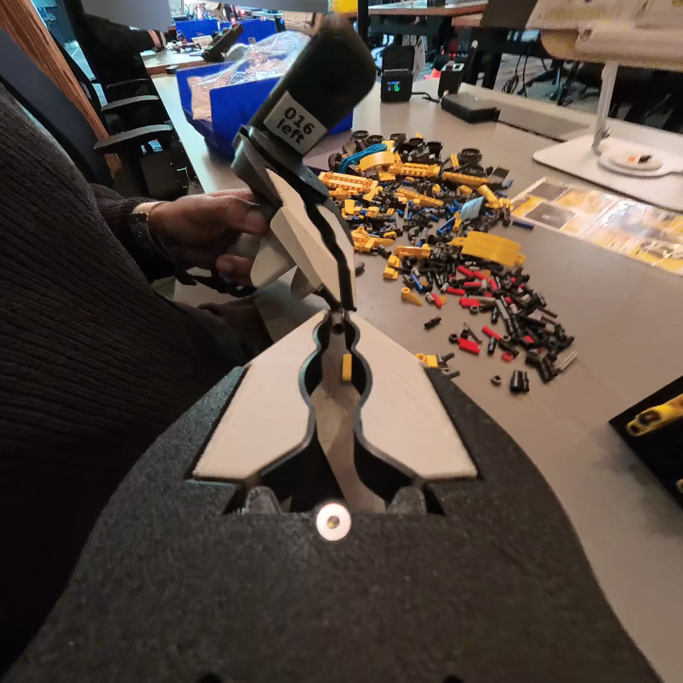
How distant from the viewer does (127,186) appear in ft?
3.732

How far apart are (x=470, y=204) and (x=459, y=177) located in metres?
0.080

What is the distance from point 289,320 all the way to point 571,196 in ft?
1.342

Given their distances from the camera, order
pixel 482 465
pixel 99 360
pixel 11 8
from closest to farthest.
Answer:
pixel 482 465 < pixel 99 360 < pixel 11 8

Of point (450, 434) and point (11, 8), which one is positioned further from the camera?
point (11, 8)

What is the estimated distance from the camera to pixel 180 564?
0.047m

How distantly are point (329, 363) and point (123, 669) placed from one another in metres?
0.199

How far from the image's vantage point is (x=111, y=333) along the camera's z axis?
0.175 m

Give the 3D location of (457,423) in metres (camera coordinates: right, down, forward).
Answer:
(0.031, 0.022, 0.076)

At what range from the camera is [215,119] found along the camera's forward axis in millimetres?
454

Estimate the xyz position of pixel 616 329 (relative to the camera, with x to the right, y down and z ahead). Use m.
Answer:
(0.231, -0.010, 0.241)

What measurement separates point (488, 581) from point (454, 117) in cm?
79.7

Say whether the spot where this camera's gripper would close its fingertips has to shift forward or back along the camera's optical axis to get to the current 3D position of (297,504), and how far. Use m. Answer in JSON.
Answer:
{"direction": "forward", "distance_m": 0.025}

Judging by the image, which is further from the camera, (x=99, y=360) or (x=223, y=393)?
(x=99, y=360)

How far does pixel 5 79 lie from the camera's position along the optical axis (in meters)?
0.736

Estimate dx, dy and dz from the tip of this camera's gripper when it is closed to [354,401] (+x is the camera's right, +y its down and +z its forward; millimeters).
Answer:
(9, 59, 58)

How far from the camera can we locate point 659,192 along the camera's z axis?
1.207 ft

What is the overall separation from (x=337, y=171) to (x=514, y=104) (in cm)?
50.9

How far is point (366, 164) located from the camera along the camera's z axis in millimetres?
441

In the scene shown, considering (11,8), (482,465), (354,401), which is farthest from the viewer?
(11,8)

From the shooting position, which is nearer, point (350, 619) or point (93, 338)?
point (350, 619)

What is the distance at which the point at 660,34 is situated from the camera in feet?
0.943

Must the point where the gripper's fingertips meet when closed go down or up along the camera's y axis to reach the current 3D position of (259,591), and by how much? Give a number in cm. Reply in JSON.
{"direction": "down", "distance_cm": 5.3}

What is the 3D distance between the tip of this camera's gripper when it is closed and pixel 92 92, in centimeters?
250.0

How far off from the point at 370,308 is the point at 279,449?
214 millimetres

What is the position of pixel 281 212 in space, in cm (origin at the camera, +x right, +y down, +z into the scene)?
(-3.4, -7.4, 16.4)

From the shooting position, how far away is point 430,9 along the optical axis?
6.165 ft
